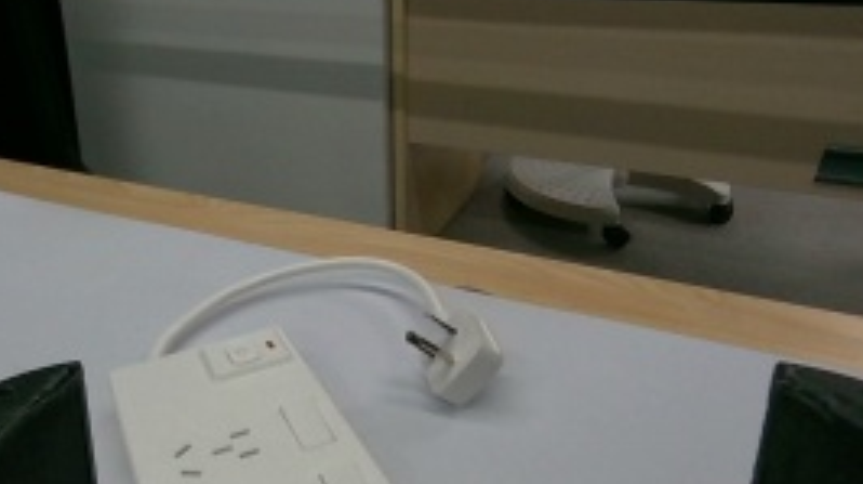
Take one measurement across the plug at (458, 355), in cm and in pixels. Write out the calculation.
Real size ≈ 3.4 cm
Edges: (427, 373), (492, 338)
Size in the image = √((492 − 427)² + (373 − 338)²) = 74 px
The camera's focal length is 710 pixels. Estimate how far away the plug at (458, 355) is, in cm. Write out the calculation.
Depth = focal length × real size ÷ size in the image = 710 × 3.4 ÷ 74 = 32.6 cm
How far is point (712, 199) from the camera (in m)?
1.848
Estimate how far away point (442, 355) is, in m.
0.321
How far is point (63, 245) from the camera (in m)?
0.490
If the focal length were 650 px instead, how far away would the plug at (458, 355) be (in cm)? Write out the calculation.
Depth = focal length × real size ÷ size in the image = 650 × 3.4 ÷ 74 = 29.9 cm
